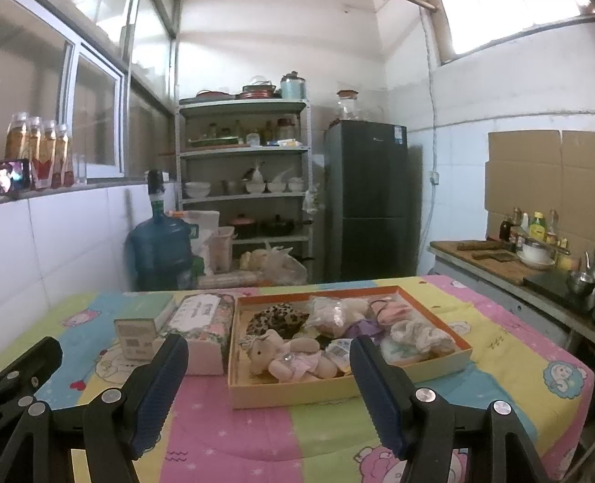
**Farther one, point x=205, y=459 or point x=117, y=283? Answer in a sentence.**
Between point x=205, y=459 and point x=117, y=283, the object deeper in the scene is point x=117, y=283.

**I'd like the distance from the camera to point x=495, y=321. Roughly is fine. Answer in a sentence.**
The distance between the lens and point x=495, y=321 is 16 inches.

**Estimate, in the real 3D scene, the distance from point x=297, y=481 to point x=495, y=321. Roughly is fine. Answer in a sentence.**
distance from point x=297, y=481 to point x=495, y=321 is roughly 17 inches

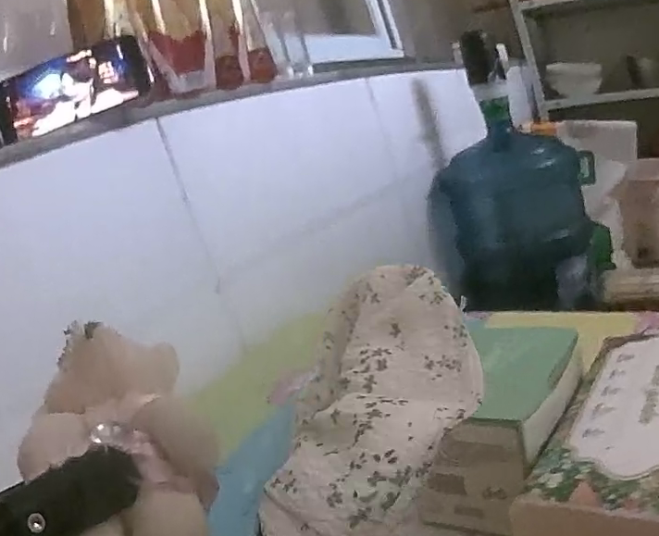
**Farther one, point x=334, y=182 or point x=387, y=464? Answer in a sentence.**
Between point x=334, y=182 and point x=387, y=464, the object deeper in the scene is point x=334, y=182.

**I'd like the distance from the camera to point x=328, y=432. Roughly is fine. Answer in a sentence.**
The distance between the lens and point x=328, y=432 is 4 inches.

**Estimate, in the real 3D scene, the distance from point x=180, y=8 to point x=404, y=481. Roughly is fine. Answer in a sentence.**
distance from point x=180, y=8 to point x=404, y=481 is roughly 24 inches

